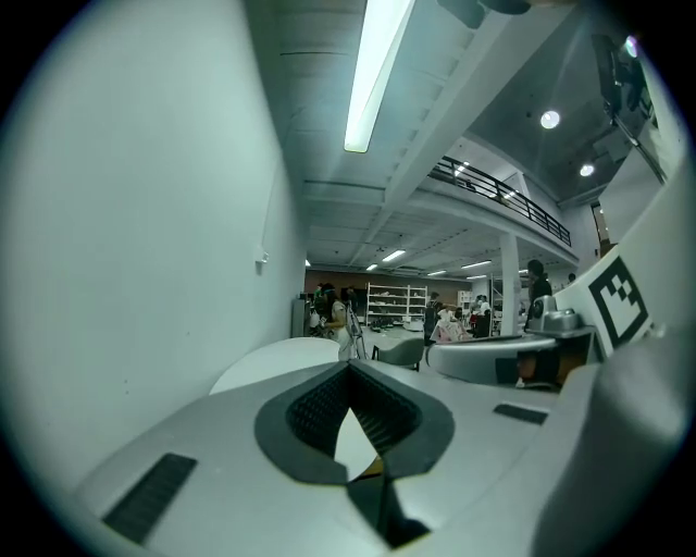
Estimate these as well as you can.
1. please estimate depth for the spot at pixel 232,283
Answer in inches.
26.6 in
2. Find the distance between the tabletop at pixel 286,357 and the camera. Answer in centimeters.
86.6 cm
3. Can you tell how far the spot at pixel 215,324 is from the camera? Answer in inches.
21.8 in
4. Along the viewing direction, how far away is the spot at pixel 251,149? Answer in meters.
0.620 m
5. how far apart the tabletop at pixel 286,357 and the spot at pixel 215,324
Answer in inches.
17.6 in
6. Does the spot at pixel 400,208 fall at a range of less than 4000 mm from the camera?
yes
